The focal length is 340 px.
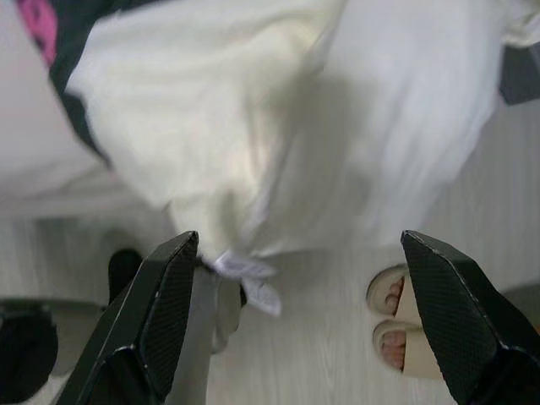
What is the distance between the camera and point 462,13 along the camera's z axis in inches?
9.61

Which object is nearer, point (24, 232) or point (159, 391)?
point (159, 391)

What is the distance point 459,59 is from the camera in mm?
254

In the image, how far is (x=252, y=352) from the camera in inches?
27.67

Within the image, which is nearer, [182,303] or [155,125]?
[182,303]

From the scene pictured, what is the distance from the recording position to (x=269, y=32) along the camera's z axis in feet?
0.583

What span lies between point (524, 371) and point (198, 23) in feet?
0.650

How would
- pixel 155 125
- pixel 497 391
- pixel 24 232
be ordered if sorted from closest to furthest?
pixel 497 391
pixel 155 125
pixel 24 232

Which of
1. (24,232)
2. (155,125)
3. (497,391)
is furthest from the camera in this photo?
(24,232)

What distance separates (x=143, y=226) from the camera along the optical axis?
65.4 cm

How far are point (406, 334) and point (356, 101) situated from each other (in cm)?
56.0

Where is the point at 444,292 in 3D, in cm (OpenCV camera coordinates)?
(4.4, 2.3, 8.7)

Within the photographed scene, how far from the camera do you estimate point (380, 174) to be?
0.903 ft

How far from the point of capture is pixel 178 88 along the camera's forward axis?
0.188 metres

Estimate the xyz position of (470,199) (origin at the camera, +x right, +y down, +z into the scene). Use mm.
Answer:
(393, -5, 674)

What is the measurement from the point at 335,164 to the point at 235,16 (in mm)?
116

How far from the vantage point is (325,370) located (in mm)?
720

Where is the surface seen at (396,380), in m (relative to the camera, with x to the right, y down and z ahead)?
(0.262, 0.367, 0.714)

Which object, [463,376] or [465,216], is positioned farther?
[465,216]

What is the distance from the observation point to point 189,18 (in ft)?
0.614

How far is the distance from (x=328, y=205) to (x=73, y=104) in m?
0.178

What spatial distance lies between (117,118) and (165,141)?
33mm

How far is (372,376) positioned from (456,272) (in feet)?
2.417
